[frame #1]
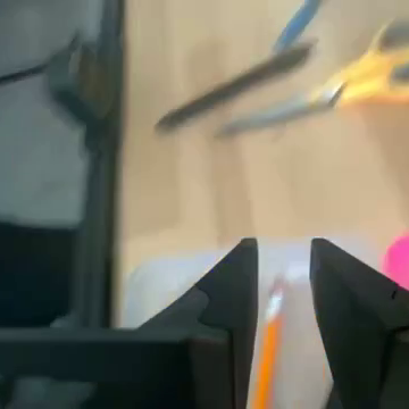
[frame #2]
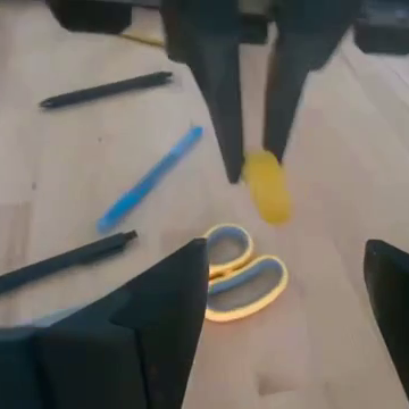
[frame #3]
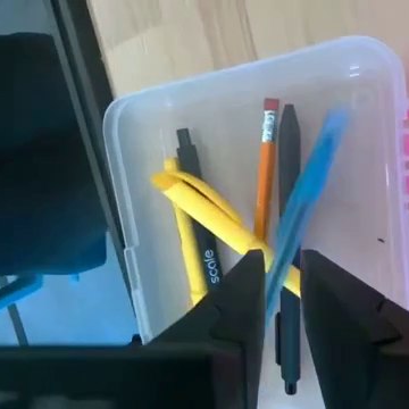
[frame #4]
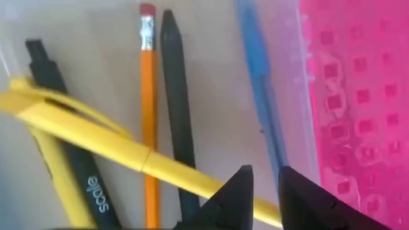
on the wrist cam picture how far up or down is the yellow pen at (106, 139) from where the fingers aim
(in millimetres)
A correction of 18 millimeters up.
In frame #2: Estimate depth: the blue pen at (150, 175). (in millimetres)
The camera is 323 millimeters from the blue pen at (150, 175).
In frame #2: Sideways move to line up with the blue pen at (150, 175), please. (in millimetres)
97 millimeters to the left to line up with the blue pen at (150, 175).
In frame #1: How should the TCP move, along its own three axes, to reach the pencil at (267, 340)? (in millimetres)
0 millimeters to the left, 86 millimeters down and 69 millimeters forward, gripper frame.
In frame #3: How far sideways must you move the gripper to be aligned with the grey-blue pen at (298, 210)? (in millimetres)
11 millimeters to the right, roughly.
